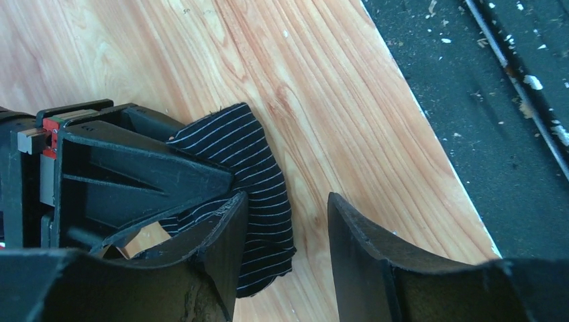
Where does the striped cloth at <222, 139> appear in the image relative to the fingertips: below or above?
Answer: above
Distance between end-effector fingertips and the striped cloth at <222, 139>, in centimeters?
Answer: ~4.5 centimeters
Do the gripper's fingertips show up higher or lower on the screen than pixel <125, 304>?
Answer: higher
